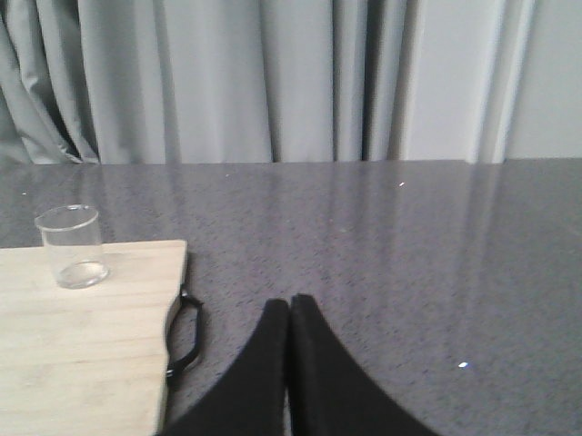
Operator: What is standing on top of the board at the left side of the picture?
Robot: A clear glass
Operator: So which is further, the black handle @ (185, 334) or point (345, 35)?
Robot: point (345, 35)
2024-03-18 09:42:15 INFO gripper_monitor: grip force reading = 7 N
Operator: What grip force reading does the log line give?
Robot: The log line gives a grip force reading of 7 N.
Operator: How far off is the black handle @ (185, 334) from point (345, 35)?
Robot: 55 cm
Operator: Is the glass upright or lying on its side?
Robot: Upright
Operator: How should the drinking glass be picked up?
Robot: Grip its sides gently, keeping it upright
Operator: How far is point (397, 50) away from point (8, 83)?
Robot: 62 cm
